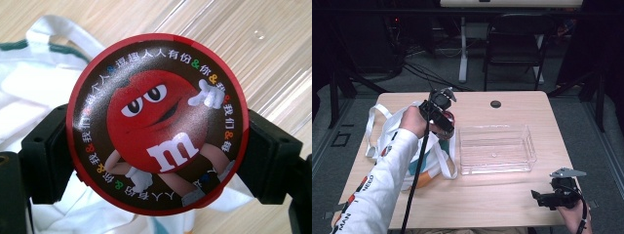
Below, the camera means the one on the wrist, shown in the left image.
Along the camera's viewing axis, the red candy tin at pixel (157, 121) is 7.4 cm out.
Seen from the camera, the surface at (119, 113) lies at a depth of 7.3 cm.
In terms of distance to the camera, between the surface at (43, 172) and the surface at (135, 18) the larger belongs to the surface at (135, 18).
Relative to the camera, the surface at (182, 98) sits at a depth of 7.4 cm.
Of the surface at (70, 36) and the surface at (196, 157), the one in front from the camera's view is the surface at (196, 157).
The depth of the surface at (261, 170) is 7.8 cm.
